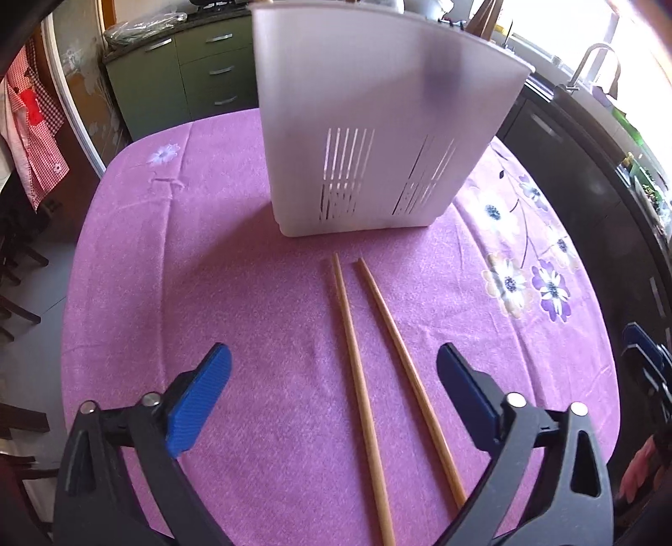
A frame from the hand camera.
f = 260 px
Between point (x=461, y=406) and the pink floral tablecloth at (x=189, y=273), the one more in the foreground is point (x=461, y=406).
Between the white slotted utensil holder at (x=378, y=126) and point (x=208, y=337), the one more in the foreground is the white slotted utensil holder at (x=378, y=126).
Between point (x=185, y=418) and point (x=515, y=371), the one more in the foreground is point (x=185, y=418).
